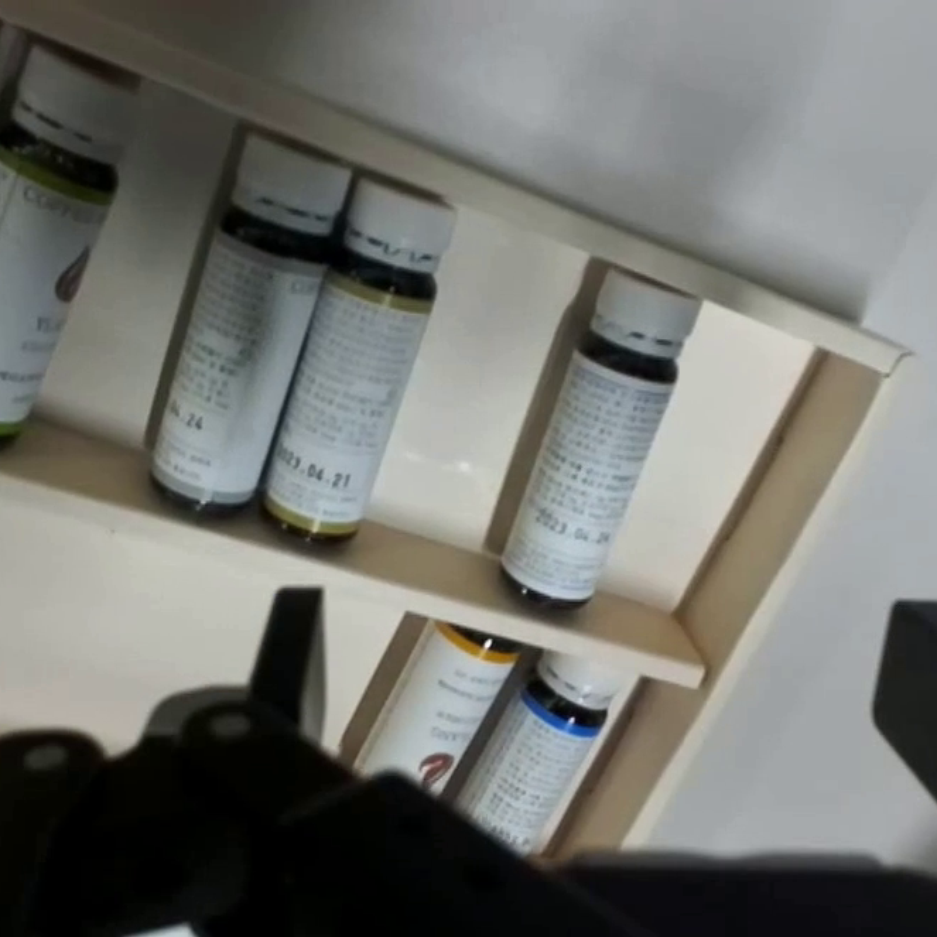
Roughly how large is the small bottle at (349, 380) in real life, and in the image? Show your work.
True span ≈ 7.7 cm
Edges: (300, 535), (410, 192)
Apparent span = √((410 − 300)² + (535 − 192)²) = 360 px
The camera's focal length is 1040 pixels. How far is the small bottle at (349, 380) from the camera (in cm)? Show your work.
Distance = focal length × true span ÷ apparent span = 1040 × 7.7 ÷ 360 = 22.2 cm
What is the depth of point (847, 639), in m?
0.292
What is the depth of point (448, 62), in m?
0.216
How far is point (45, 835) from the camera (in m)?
0.096
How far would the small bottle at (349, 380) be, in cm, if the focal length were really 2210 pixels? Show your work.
Distance = focal length × true span ÷ apparent span = 2210 × 7.7 ÷ 360 = 47.3 cm
